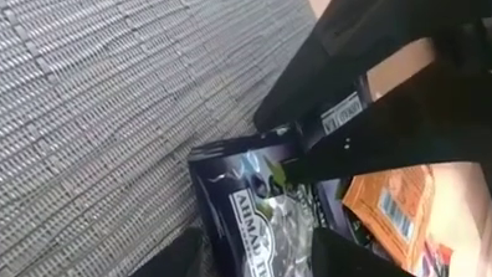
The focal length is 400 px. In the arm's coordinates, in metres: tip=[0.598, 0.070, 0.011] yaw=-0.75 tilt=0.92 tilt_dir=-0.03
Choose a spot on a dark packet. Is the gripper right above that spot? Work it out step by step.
Dark packet: pixel (252, 237)
Where the gripper would land: (222, 251)
Gap right in the picture ≈ 0.011 m
Gap up in the picture ≈ 0.005 m
Picture right, in the arm's axes = (cos(yaw), sin(yaw)) = (cos(-0.75), sin(-0.75)) = (0.732, -0.682)
Picture up, in the arm's axes = (-sin(yaw), cos(yaw)) = (0.682, 0.732)
Move = gap right × picture right + gap up × picture up = 0.011 × (0.732, -0.682) + 0.005 × (0.682, 0.732) = (0.011, -0.004) m
New position = tip + move = (0.598, 0.070) + (0.011, -0.004) = (0.609, 0.066) m
Distance to move = √(0.011² + (-0.004)²) = 0.012 m
Lined up (within 0.02 m)? 0.012 < 0.02, so yes
